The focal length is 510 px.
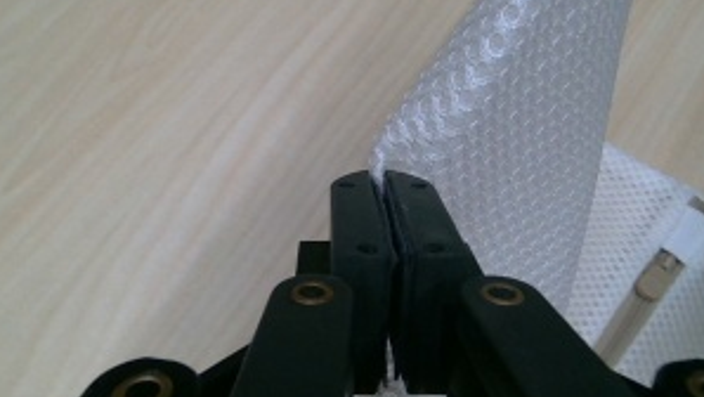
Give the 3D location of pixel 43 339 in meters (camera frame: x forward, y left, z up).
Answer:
(0.215, 0.133, -0.061)

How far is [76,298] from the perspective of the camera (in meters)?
0.222

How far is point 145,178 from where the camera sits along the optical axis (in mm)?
241

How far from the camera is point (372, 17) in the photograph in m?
0.277

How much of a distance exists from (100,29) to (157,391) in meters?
0.259

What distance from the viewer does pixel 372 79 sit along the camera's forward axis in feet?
0.867

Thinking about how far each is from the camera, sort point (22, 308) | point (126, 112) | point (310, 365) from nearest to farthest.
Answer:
point (310, 365) < point (22, 308) < point (126, 112)

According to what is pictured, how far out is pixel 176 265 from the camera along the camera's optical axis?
22.9cm

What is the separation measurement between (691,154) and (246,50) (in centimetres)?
23.0

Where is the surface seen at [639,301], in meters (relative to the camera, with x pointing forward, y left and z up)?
(0.231, -0.129, -0.047)

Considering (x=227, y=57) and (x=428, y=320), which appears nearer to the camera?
(x=428, y=320)

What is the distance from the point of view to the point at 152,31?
0.881 feet

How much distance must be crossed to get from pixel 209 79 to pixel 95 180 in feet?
0.243

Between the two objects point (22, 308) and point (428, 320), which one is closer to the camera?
point (428, 320)

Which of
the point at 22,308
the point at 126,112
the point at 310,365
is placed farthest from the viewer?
the point at 126,112

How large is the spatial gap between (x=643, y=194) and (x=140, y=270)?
23.9 cm

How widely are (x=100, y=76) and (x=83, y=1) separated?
4.9cm

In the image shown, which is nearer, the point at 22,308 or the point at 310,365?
the point at 310,365

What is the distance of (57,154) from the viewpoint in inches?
9.60

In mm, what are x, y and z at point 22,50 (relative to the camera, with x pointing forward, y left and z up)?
(262, 170, 76)

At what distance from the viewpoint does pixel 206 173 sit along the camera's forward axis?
0.244m

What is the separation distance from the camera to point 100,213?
0.235 m

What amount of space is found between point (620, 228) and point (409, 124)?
0.577 feet
